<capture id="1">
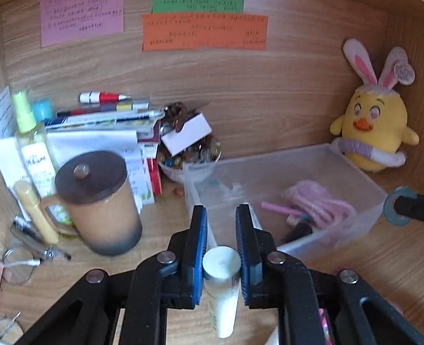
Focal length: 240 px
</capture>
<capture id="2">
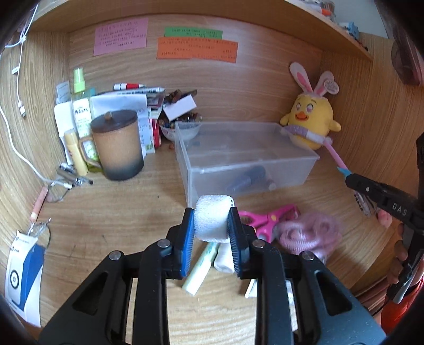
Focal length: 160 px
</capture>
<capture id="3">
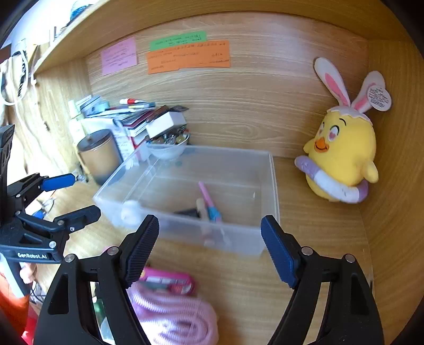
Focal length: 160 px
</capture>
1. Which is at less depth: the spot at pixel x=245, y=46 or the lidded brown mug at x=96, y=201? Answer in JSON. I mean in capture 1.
{"result": "lidded brown mug at x=96, y=201"}
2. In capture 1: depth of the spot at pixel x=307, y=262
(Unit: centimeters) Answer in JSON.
{"result_cm": 27.8}
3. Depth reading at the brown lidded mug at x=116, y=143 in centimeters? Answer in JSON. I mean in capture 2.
{"result_cm": 23.0}
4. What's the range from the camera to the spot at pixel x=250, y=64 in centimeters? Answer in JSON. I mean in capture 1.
{"result_cm": 37.9}
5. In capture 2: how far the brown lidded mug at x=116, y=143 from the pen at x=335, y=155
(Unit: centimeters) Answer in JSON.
{"result_cm": 34.9}
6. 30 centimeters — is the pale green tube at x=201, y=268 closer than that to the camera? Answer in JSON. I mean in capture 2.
{"result": true}
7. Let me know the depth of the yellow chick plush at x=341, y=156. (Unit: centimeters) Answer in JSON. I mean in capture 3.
{"result_cm": 19.3}
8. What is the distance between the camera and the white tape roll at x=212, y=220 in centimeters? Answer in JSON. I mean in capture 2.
{"result_cm": 11.5}
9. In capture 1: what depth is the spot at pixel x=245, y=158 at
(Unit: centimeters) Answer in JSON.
{"result_cm": 33.9}
